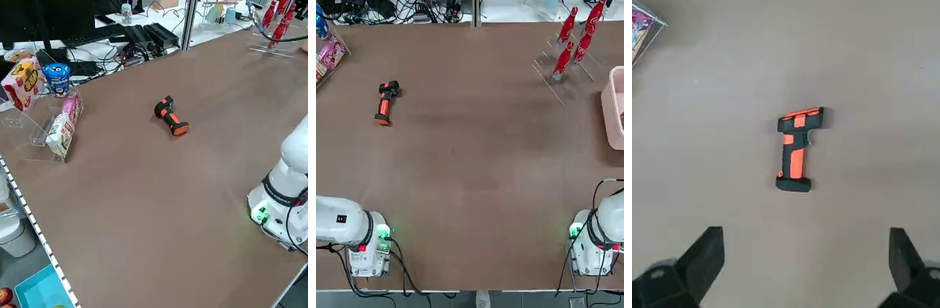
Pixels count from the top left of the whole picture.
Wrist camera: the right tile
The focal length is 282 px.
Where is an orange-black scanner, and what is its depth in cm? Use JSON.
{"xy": [796, 149], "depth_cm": 62.0}
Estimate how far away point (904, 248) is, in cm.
11.5
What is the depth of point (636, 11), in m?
0.535
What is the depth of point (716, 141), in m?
0.649
